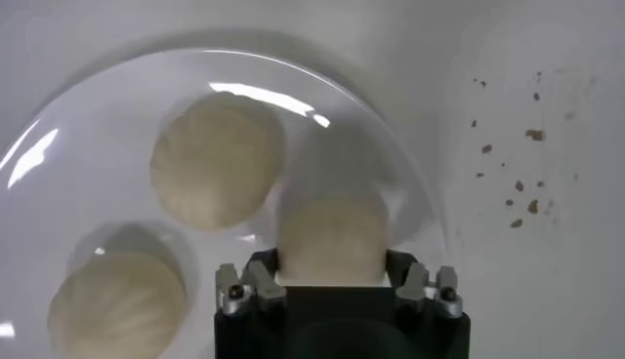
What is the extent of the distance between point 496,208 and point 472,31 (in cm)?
13.7

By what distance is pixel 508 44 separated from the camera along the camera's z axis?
0.243m

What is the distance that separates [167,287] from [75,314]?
0.172ft

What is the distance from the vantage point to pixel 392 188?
241 mm

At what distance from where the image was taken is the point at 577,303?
0.859 feet

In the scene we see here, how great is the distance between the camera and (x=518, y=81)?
0.246 metres

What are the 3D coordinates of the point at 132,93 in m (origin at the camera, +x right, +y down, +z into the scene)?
(-0.125, -0.059, 0.215)

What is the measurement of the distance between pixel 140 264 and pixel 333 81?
18.6 centimetres

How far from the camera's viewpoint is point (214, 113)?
21.8 cm

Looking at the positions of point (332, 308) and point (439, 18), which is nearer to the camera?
point (332, 308)

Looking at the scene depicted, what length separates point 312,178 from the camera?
0.782ft

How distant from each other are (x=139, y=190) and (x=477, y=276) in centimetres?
26.8

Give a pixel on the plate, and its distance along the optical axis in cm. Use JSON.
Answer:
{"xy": [89, 166], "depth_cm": 22.2}

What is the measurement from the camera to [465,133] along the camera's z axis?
0.808 feet

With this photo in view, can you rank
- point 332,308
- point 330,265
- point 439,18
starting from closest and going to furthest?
point 332,308 < point 330,265 < point 439,18

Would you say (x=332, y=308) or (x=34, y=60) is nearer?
(x=332, y=308)

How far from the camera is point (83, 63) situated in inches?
8.92

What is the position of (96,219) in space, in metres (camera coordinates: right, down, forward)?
(-0.159, 0.028, 0.229)

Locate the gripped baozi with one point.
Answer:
[331,232]
